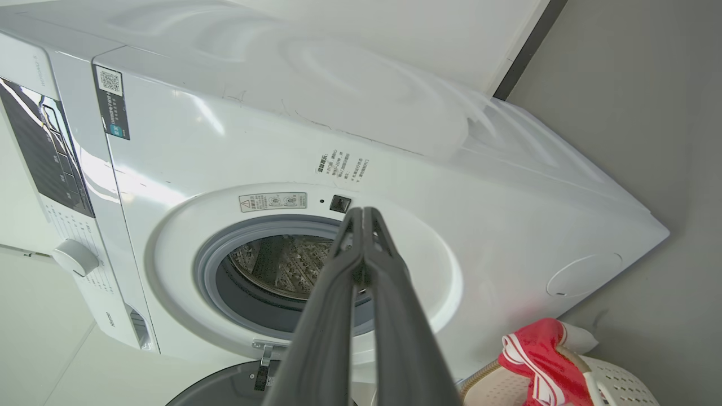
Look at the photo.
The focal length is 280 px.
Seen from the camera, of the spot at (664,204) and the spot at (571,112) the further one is the spot at (571,112).
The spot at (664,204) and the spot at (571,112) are 295 millimetres apart.
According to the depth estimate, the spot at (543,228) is 355 millimetres from the camera.
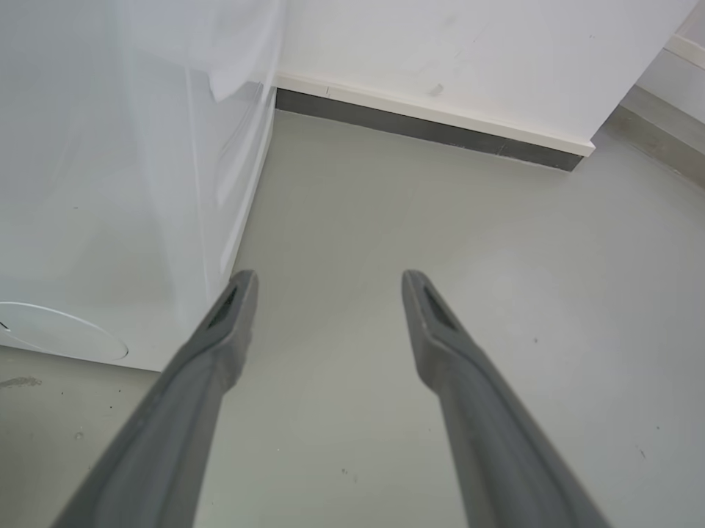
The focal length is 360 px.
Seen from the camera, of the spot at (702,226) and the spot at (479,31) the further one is the spot at (702,226).
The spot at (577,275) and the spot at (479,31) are 461 millimetres apart.
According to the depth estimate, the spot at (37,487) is 291 millimetres from the camera.
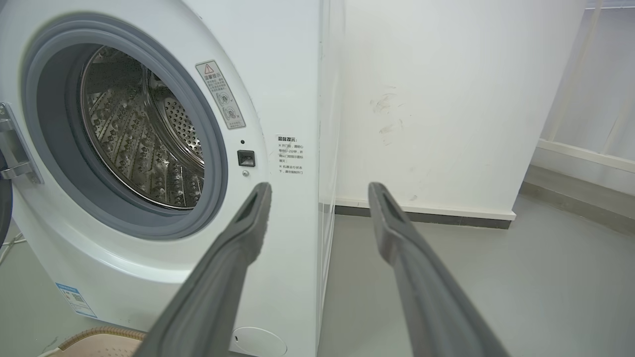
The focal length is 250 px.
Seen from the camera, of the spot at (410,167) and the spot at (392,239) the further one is the spot at (410,167).
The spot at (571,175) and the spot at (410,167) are 1041 millimetres apart.
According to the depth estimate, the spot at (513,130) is 810 millimetres from the camera.
